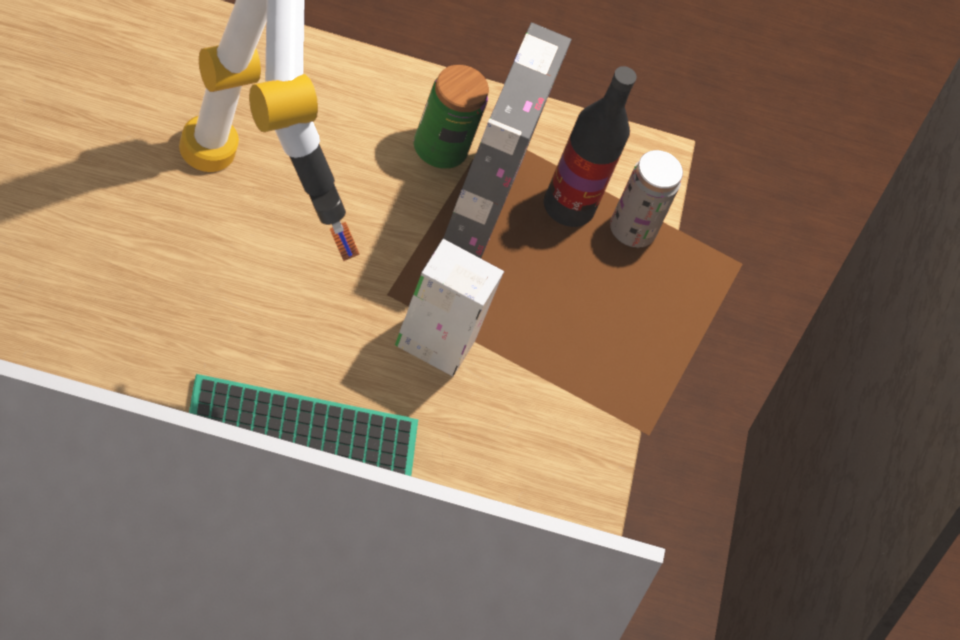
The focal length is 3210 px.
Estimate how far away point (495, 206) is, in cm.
433.2
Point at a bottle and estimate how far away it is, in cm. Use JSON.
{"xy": [591, 155], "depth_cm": 438.0}
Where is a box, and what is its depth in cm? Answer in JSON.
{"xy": [448, 307], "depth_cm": 422.1}
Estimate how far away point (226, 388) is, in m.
4.21
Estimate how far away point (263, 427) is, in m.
4.20
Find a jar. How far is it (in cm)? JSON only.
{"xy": [451, 116], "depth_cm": 441.5}
